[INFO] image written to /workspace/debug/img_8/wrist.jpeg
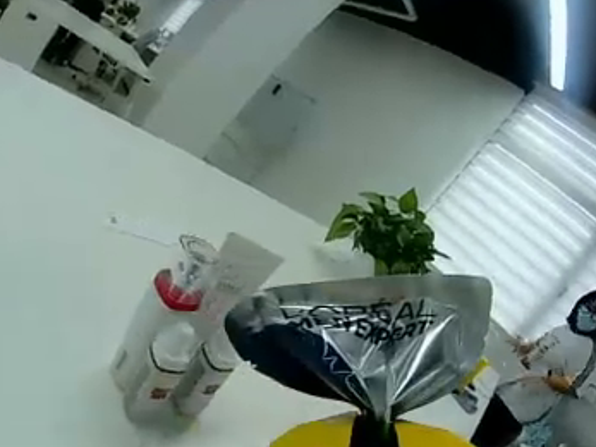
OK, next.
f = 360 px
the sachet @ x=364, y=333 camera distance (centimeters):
11
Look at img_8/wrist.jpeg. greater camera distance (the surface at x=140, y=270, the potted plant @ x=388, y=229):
potted plant @ x=388, y=229
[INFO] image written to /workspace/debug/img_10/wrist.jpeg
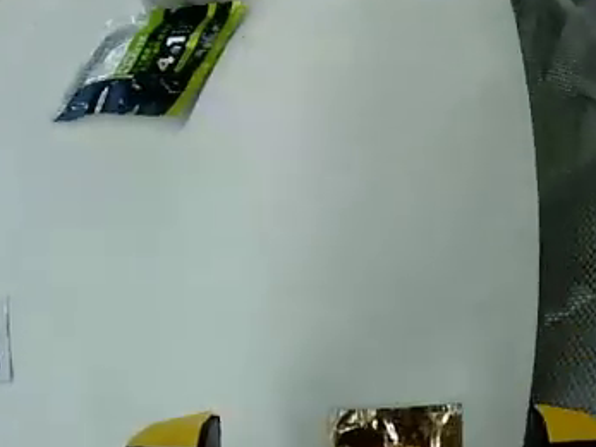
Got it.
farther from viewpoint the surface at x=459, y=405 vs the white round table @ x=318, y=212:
white round table @ x=318, y=212
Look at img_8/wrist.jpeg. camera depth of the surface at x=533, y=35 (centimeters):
210
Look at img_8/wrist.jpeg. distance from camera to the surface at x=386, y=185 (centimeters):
282
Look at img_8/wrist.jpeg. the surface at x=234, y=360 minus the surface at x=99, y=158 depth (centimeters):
-35
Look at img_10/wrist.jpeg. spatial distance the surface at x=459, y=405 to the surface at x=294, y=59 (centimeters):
22
